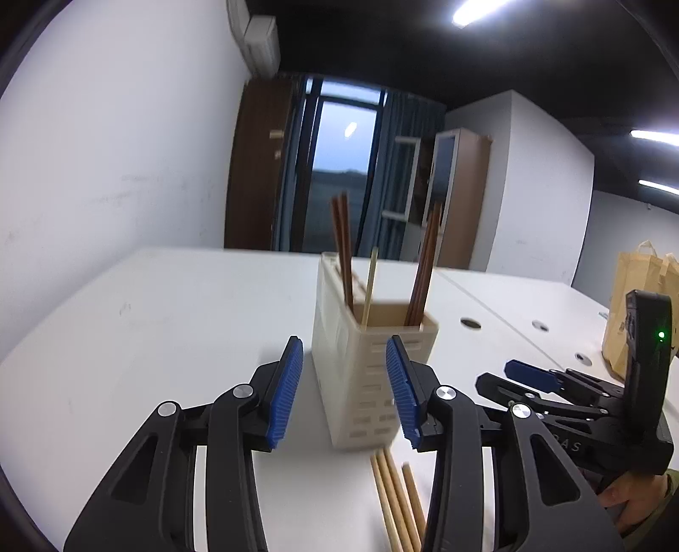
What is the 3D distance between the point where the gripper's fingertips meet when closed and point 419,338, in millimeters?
87

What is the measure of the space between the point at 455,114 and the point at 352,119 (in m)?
1.38

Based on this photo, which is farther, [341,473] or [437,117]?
[437,117]

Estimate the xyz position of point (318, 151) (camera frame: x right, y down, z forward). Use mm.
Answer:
(-343, -1682, 3092)

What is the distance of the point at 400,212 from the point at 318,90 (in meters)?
2.01

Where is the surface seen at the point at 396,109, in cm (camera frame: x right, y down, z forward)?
(68.0, -225.6, 285.5)

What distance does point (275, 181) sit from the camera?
2.06 m

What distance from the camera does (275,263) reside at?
0.82 meters

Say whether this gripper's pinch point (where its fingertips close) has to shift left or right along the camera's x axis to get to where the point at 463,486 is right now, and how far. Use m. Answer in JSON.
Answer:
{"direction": "right", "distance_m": 0.030}

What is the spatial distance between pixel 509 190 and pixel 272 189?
7.107ft

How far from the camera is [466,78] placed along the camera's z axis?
6.549 ft

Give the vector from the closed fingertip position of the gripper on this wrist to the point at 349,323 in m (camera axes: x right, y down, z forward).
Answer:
(0.004, -0.002, 0.071)

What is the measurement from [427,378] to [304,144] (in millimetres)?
3466

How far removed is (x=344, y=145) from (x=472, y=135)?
1692 mm

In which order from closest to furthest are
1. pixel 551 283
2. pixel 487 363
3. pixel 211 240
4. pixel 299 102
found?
pixel 487 363
pixel 551 283
pixel 211 240
pixel 299 102

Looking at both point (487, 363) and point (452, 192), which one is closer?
point (487, 363)

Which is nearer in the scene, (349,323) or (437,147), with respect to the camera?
(349,323)

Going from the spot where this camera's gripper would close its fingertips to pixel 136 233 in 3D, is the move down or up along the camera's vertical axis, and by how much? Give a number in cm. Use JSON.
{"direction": "up", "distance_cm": 21.8}

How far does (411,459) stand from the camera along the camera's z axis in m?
0.24

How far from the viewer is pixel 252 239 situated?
220.7 centimetres

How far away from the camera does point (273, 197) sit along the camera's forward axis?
2.11 m

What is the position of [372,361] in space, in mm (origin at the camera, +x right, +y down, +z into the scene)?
(21, 62, 193)

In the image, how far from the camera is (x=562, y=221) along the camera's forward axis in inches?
84.76

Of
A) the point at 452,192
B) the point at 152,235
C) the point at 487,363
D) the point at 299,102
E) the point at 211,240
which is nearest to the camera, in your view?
the point at 487,363

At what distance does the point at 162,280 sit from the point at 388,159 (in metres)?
3.13

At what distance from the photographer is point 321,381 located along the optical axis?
322mm

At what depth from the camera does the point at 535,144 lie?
1.83 metres
